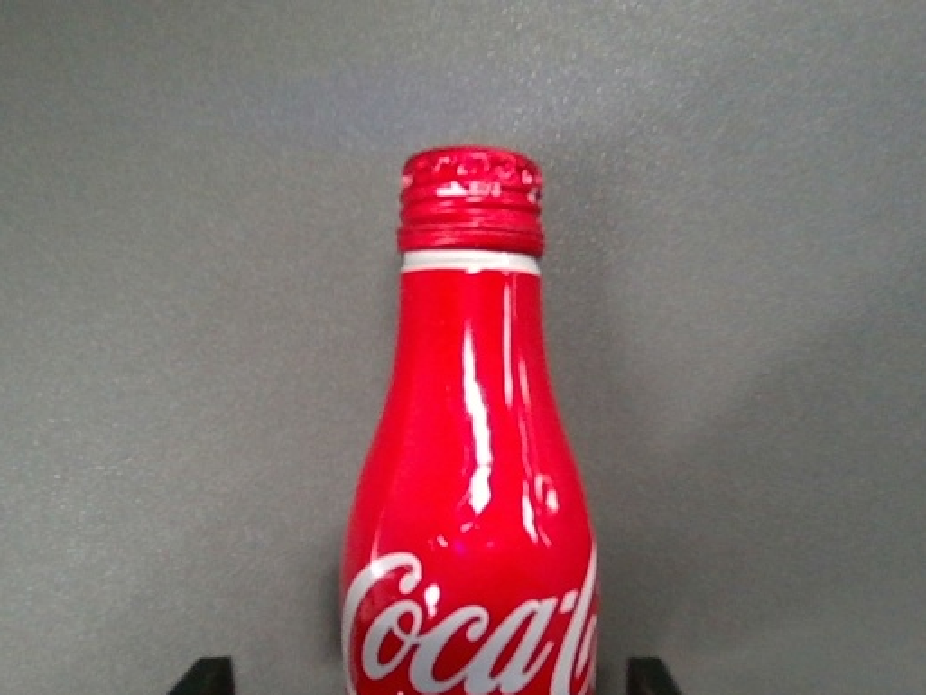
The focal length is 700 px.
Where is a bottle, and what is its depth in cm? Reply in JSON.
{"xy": [470, 544], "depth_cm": 11.8}
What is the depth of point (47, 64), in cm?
16.0
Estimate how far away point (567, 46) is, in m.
0.156
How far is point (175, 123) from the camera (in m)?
0.161
